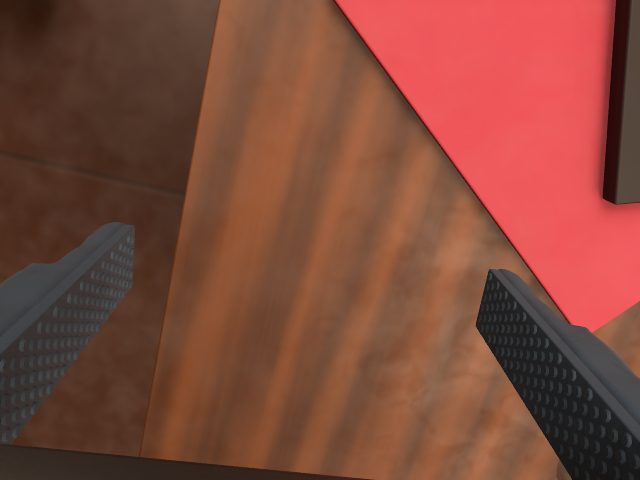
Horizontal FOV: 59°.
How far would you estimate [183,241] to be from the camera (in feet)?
1.323

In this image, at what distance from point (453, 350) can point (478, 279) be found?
6.1 cm

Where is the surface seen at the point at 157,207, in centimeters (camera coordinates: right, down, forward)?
(-25.3, -5.1, 87.6)

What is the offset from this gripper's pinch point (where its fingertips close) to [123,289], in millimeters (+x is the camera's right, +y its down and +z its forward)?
(-65, 3, -13)

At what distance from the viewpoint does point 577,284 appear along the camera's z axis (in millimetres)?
410

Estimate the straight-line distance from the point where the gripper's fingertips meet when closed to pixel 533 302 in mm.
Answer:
77

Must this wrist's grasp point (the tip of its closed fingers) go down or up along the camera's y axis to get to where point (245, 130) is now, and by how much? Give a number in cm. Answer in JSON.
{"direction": "up", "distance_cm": 8.8}

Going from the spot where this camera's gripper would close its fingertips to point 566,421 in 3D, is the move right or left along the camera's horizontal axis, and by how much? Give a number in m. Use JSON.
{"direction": "right", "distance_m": 0.065}

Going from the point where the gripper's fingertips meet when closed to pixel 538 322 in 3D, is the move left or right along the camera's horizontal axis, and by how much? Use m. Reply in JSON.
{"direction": "right", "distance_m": 0.067}

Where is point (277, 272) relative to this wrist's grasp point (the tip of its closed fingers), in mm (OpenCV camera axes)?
(-28, 10, 205)

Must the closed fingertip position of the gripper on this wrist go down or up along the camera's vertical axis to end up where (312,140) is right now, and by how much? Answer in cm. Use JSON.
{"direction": "up", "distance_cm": 8.2}

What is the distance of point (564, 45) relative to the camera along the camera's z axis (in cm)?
35.8

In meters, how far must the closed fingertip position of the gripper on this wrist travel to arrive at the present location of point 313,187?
0.193

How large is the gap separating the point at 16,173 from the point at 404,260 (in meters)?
0.693

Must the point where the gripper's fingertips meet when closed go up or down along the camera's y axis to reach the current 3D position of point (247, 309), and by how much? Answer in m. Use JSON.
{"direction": "down", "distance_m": 0.038}

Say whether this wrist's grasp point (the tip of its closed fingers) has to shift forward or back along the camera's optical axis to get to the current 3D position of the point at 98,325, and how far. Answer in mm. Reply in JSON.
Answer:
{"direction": "back", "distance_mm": 38}

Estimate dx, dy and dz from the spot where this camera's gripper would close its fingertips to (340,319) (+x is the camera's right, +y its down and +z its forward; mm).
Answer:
(19, 47, 218)

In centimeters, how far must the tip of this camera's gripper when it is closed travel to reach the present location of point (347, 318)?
22.4

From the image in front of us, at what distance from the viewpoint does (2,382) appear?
11.4 centimetres

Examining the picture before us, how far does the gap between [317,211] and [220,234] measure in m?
0.071
